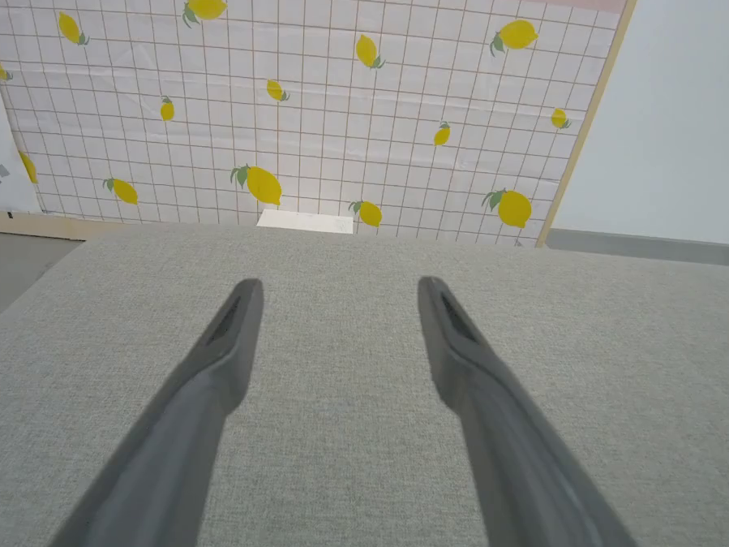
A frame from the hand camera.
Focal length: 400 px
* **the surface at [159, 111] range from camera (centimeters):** 78
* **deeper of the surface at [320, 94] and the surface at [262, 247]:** surface at [320, 94]
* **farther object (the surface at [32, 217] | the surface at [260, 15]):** surface at [32, 217]
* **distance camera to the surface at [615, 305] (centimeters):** 37
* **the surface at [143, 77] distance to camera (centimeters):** 74
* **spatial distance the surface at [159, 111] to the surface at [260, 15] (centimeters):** 29
